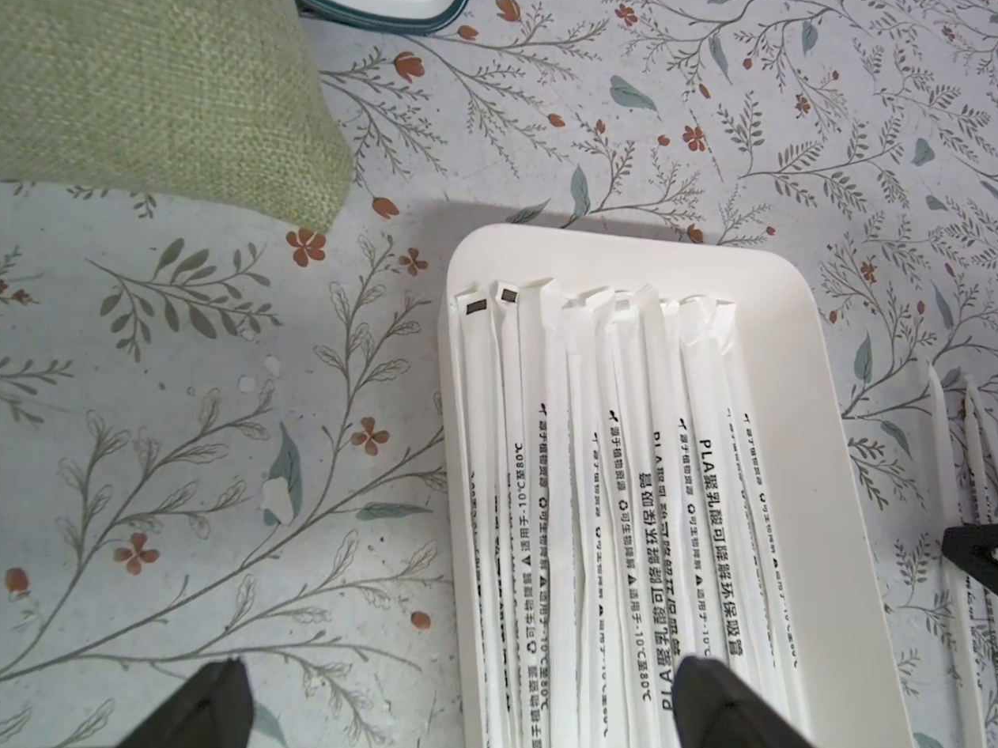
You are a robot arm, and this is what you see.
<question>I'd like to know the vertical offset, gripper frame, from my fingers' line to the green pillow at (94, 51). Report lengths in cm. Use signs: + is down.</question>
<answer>-9.8</answer>
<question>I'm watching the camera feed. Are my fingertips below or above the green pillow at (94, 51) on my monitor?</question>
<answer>below</answer>
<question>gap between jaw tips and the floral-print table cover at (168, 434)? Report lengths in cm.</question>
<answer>14.5</answer>
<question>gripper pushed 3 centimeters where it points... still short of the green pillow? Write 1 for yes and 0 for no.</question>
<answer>1</answer>
